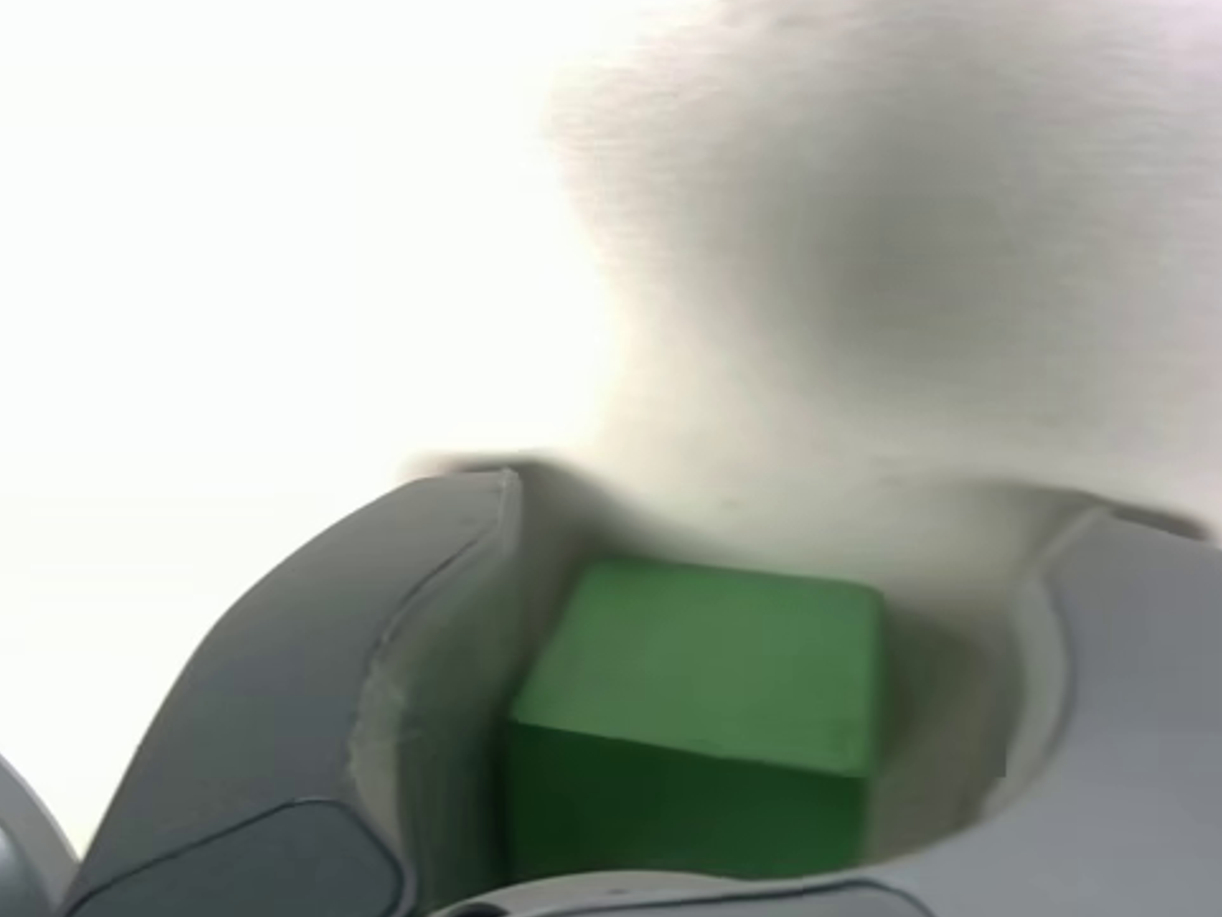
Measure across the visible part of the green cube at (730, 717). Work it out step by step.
Physical size ≈ 4.1 cm
Edge pixels: (509, 717), (880, 717)
Apparent size = 880 − 509 = 371 px
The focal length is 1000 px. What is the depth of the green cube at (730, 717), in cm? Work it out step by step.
Distance from the camera = focal length × physical size ÷ apparent size = 1000 × 4.1 ÷ 371 = 11.1 cm
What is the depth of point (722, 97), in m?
0.109
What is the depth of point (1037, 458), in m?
0.116
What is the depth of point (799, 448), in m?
0.125
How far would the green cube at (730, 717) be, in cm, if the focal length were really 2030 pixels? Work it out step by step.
Distance from the camera = focal length × physical size ÷ apparent size = 2030 × 4.1 ÷ 371 = 22.4 cm
